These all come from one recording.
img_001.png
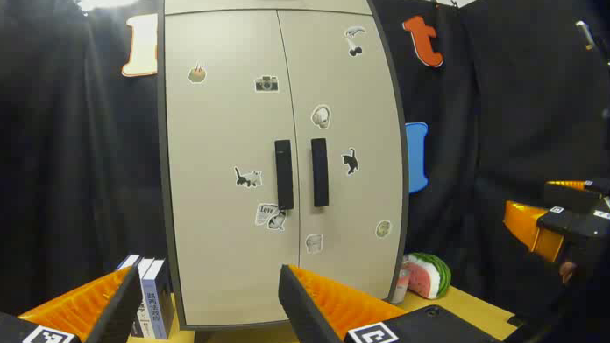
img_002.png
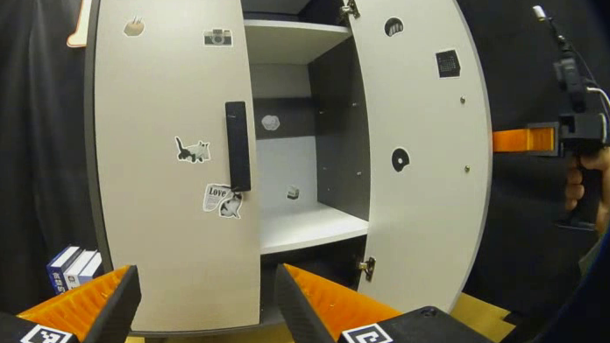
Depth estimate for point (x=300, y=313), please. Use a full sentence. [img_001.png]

The camera is separated from point (x=300, y=313) by 12.0 cm.

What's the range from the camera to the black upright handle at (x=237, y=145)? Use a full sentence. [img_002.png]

The black upright handle at (x=237, y=145) lies at roughly 38.1 cm from the camera.

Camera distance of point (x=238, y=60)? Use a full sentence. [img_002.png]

The z-distance from the camera to point (x=238, y=60) is 39.7 cm.

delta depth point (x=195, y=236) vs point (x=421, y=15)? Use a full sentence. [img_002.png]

From the camera, point (x=195, y=236) is more distant than point (x=421, y=15) by 8.1 cm.

